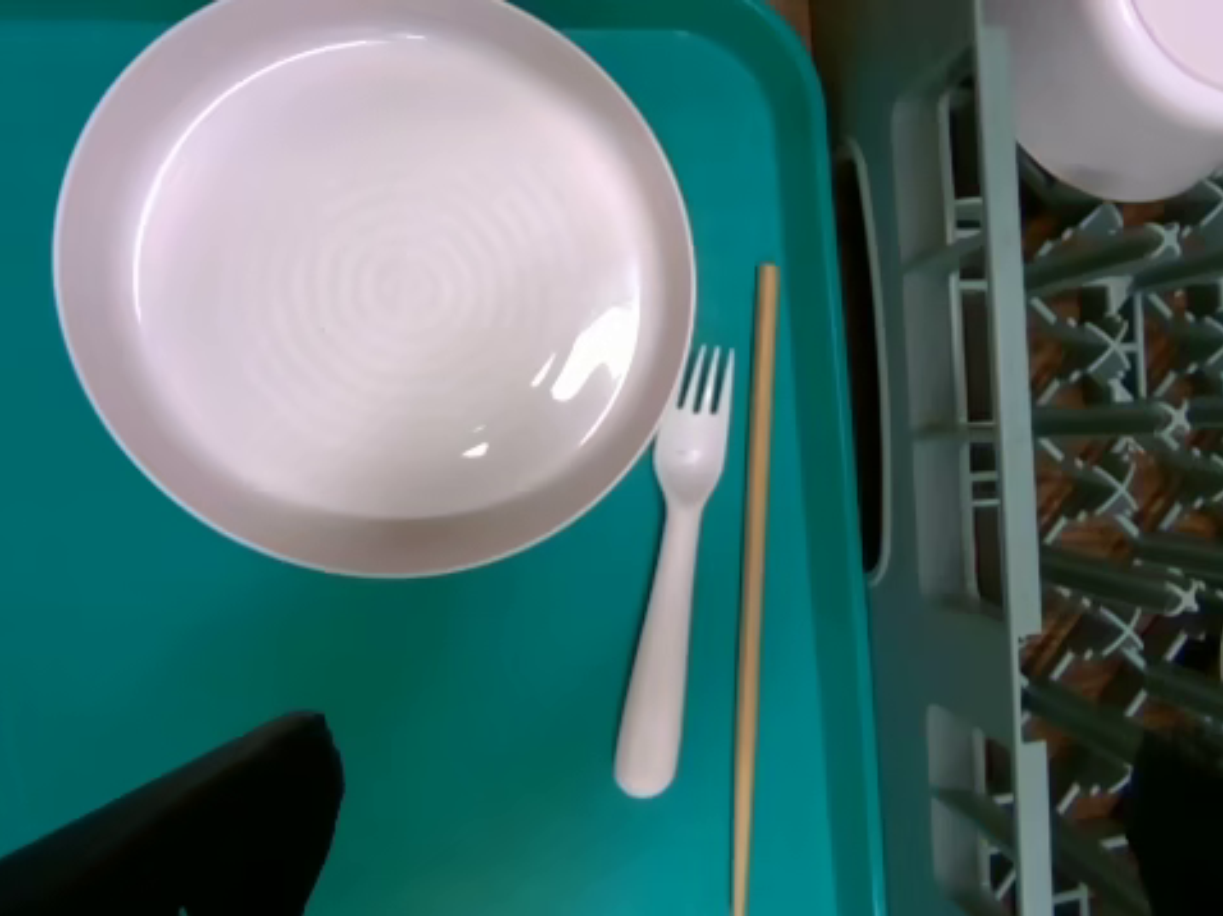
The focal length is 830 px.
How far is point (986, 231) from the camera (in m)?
0.21
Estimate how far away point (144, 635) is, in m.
0.26
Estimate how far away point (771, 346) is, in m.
0.30
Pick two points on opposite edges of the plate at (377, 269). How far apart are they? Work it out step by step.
Real size ≈ 18.7 cm
Edges: (55, 289), (694, 289)
Size in pixels = 694 - 55 = 639 px
